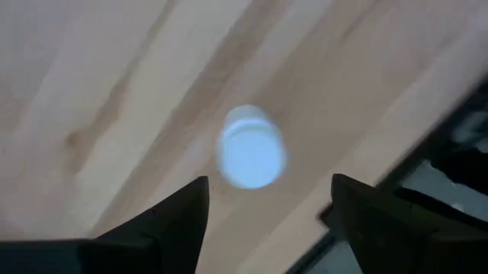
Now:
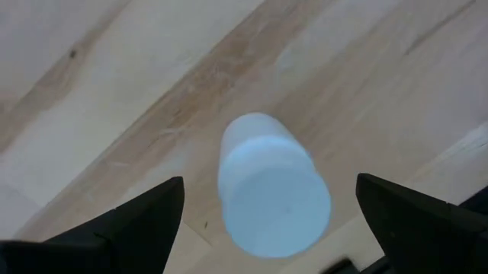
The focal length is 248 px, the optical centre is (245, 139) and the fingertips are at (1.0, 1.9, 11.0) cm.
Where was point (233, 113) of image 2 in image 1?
[228, 107]
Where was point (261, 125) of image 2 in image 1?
[245, 112]
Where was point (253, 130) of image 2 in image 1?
[239, 115]
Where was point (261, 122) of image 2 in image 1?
[245, 110]
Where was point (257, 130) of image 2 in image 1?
[241, 115]
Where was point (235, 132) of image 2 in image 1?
[229, 119]
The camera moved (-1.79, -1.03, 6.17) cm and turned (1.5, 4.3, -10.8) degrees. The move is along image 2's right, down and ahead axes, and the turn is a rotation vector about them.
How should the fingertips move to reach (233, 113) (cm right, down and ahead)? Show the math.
Same point in image 1: (228, 107)
Lens distortion: small
Corrected for the turn = (228, 107) rotated by (-1.5, -4.3, 10.8) degrees = (215, 109)
Parallax in x = 215 - 233 = -18 px
Pixels from centre = 215 - 245 = -30 px
Depth = (focal length × move right - pixels from centre × move ahead) / parallax = (248 × (-1.79) - (-30) × 6.17) / (-18) = (-443.92 - (-185.1)) / (-18) = -258.82 / (-18) = 14.4 cm
Right of the camera = (x - centre x) × depth / focal length = (233 - 245) × 14.4 / 248 = -0.7 cm
Down from the camera = (y - centre y) × depth / focal length = (113 - 139) × 14.4 / 248 = -1.5 cm
From the fingertips = (right, down, depth) - fingertips = (-0.7, -1.5, 14.4) - (1.0, 1.9, 11.0) = (-1.7, -3.4, 3.4) cm
Between the fingers? no
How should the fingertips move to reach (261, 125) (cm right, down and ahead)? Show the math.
Same point in image 1: (245, 112)
Lens distortion: small
Corrected for the turn = (245, 112) rotated by (-1.5, -4.3, 10.8) degrees = (231, 117)
Parallax in x = 231 - 261 = -30 px
Pixels from centre = 231 - 245 = -14 px
Depth = (focal length × move right - pixels from centre × move ahead) / parallax = (248 × (-1.79) - (-14) × 6.17) / (-30) = (-443.92 - (-86.38)) / (-30) = -357.54 / (-30) = 11.9 cm
Right of the camera = (x - centre x) × depth / focal length = (261 - 245) × 11.9 / 248 = 0.8 cm
Down from the camera = (y - centre y) × depth / focal length = (125 - 139) × 11.9 / 248 = -0.7 cm
From the fingertips = (right, down, depth) - fingertips = (0.8, -0.7, 11.9) - (1.0, 1.9, 11.0) = (-0.2, -2.6, 0.9) cm
Between the fingers? no
